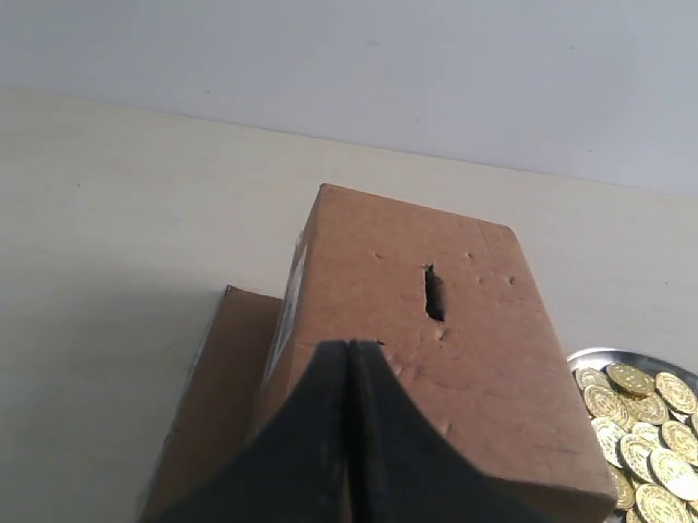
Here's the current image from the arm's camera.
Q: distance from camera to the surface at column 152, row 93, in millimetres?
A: 602 millimetres
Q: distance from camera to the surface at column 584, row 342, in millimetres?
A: 452 millimetres
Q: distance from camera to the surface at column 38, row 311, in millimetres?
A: 348 millimetres
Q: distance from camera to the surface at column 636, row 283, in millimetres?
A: 550 millimetres
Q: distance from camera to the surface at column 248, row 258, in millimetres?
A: 438 millimetres
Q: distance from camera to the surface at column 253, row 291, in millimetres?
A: 408 millimetres
